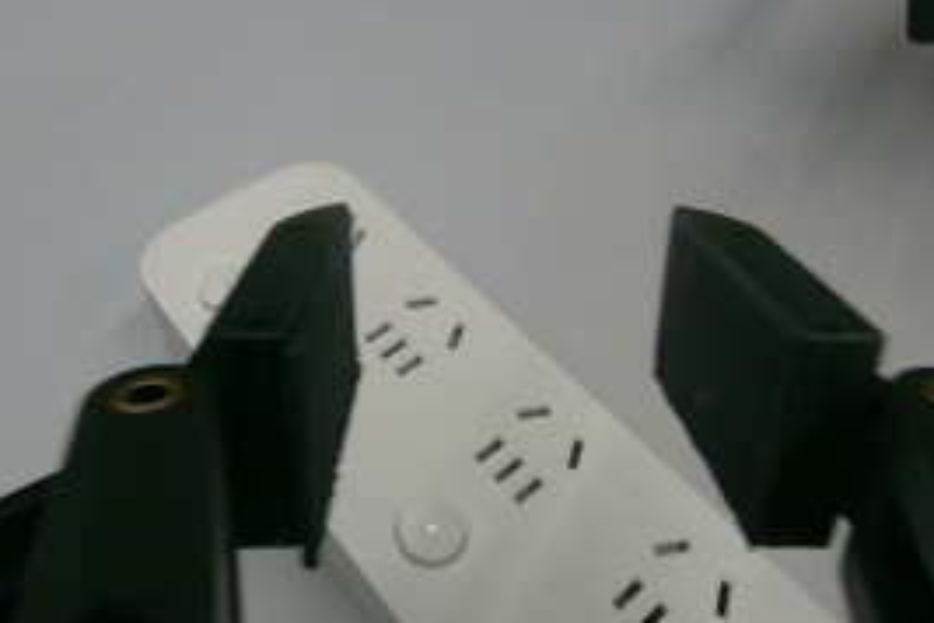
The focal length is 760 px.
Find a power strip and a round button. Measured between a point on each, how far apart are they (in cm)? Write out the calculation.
Power strip: at (568, 593), depth ~ 15.2 cm
Round button: at (435, 523), depth ~ 15.9 cm
Difference across the image ~ 2.9 cm
Depth difference = 15.9 - 15.2 = 0.7 cm
Straight-line distance = sqrt(difference across the image**2 + depth difference**2) = sqrt(2.9**2 + 0.7**2) = 3.0 cm
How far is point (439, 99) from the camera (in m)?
0.298
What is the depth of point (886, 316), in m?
0.236
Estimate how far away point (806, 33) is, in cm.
33.1
